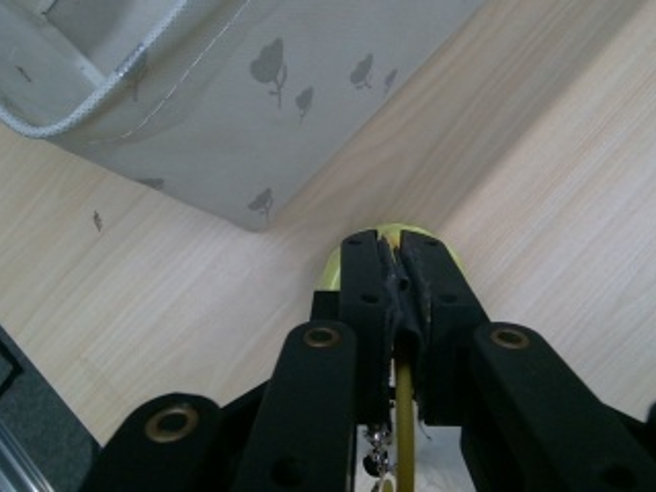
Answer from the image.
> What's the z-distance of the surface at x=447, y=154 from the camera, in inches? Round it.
12
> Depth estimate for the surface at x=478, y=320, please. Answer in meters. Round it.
0.08
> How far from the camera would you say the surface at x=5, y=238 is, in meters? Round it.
0.37
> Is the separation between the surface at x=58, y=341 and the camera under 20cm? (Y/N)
N.
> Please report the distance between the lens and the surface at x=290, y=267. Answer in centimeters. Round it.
32
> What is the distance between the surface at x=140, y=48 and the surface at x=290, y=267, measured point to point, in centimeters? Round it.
20
